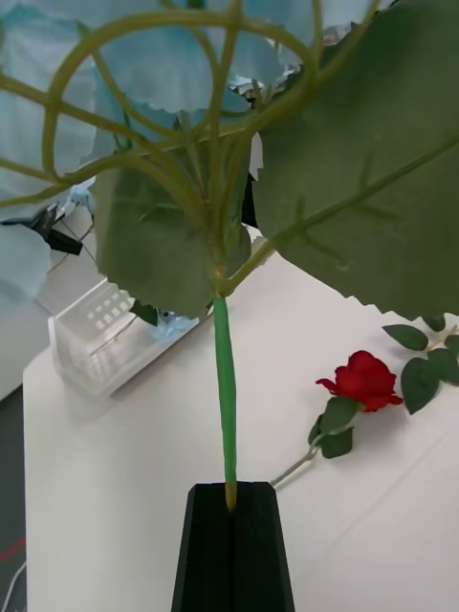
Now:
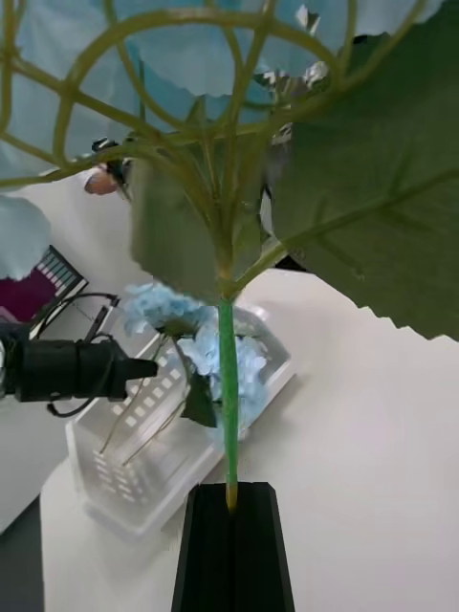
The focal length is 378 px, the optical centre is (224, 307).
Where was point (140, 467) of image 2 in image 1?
[102, 357]
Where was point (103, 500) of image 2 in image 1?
[73, 373]
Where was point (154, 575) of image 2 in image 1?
[103, 421]
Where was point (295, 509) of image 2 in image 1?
[199, 387]
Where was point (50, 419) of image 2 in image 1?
[30, 324]
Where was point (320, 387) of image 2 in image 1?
[238, 314]
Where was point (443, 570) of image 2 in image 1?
[268, 418]
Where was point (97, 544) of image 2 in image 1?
[65, 404]
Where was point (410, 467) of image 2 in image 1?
[272, 366]
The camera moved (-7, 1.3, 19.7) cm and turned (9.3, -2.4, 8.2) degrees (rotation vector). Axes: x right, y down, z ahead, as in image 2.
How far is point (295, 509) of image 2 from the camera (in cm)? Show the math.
Match in image 1: (199, 387)
Lens distortion: small
With the camera's turn undone = (199, 387) rotated by (-9.3, 2.4, -8.2) degrees = (231, 455)
Parallax in x = 231 - 295 = -64 px
Pixels from centre = 231 - 224 = 7 px
Depth = (focal length × move right - pixels from centre × move ahead) / parallax = (378 × (-7) - 7 × 19.7) / (-64) = (-2646 - 137.9) / (-64) = -2783.9 / (-64) = 43.5 cm
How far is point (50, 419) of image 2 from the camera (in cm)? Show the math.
Match in image 1: (30, 324)
Lens distortion: small
With the camera's turn undone = (30, 324) rotated by (-9.3, 2.4, -8.2) degrees = (54, 412)
Parallax in y = 412 - 419 = -7 px, too small to triangulate
Estimated depth ≈ 209.9 cm
